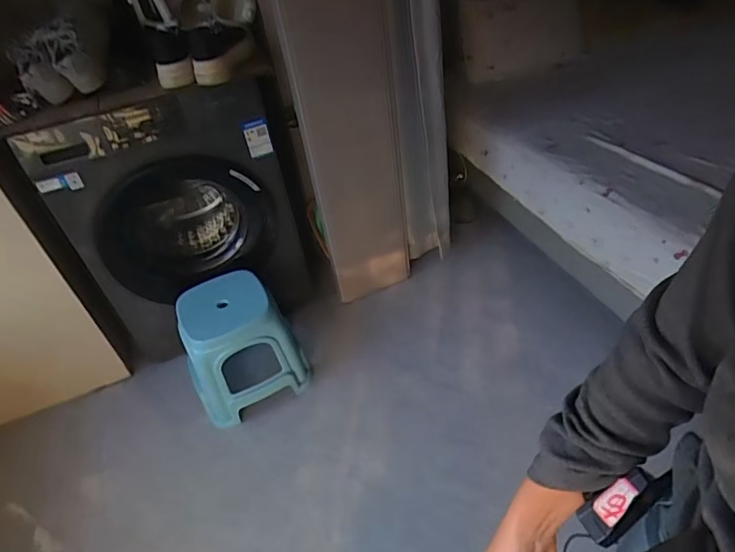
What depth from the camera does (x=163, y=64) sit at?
1.237 m

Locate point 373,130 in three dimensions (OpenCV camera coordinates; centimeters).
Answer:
(1.8, -38.8, 140.9)

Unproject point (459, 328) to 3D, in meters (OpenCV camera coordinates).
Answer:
(0.303, 0.170, 1.714)

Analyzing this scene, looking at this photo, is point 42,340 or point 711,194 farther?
point 42,340

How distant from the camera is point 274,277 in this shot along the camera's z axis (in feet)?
5.444

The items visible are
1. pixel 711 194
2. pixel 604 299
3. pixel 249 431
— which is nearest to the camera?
pixel 711 194

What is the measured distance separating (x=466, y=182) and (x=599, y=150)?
535 mm

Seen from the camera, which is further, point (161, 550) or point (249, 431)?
point (249, 431)

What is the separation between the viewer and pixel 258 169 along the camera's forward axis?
1.490 metres

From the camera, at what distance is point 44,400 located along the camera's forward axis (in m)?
1.604

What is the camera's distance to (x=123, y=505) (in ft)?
4.775

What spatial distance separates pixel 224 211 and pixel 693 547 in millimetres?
1682

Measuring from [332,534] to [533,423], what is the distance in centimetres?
61.4

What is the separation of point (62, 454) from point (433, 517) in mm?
1124

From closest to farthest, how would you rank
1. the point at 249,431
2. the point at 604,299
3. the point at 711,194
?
the point at 711,194, the point at 249,431, the point at 604,299

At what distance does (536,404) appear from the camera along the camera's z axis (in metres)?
1.507

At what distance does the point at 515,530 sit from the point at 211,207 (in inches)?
62.82

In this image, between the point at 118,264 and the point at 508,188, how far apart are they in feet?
4.052

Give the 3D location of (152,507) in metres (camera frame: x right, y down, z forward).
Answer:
(-0.555, 0.600, 1.396)

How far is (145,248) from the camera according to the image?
63.26 inches

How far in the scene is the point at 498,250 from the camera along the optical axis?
194.1 centimetres

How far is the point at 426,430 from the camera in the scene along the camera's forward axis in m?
1.448

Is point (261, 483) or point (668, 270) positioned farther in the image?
point (261, 483)
